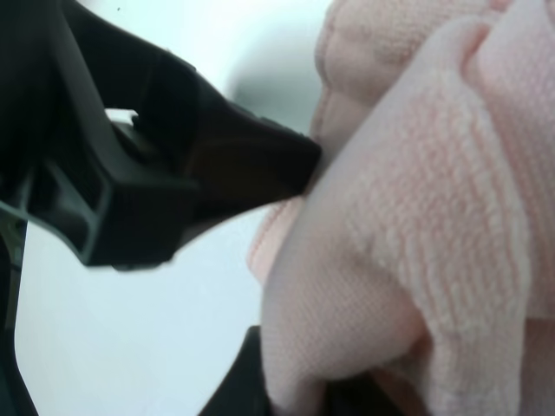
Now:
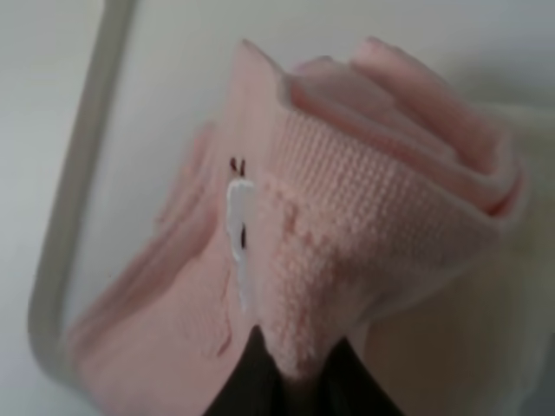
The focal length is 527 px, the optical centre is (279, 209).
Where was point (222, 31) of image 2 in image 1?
out of view
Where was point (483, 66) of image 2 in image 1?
out of view
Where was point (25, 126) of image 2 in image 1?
out of view
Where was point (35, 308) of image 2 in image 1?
out of view
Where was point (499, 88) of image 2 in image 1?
out of view
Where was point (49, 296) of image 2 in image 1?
out of view
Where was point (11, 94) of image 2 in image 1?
out of view
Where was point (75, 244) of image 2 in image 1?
out of view
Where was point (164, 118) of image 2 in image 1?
out of view
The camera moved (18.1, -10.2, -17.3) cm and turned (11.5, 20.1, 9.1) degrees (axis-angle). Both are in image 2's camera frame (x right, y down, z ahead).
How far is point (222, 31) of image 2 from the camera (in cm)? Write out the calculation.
In image 1: out of view, so can't triangulate
Depth ~ 25.2 cm
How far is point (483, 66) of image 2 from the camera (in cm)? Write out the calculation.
In image 1: out of view, so can't triangulate
Depth ~ 22.2 cm
